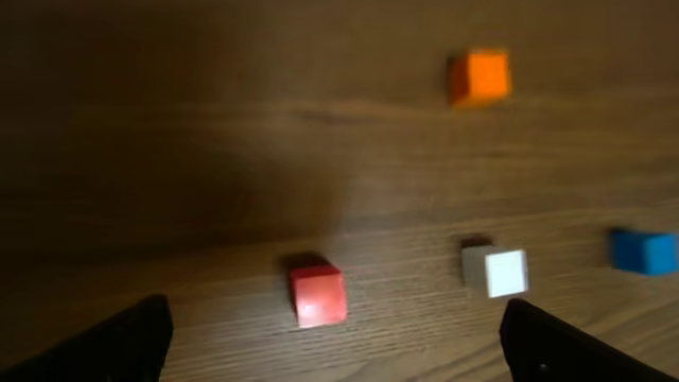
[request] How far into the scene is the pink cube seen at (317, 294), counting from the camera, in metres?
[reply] 0.182 m
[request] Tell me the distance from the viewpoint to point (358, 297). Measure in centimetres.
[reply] 21.2 cm
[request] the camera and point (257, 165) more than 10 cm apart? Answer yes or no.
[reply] yes
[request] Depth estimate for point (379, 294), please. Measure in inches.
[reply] 8.5 in
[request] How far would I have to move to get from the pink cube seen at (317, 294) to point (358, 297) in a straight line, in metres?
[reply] 0.040 m
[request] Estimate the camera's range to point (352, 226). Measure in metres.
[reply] 0.213 m
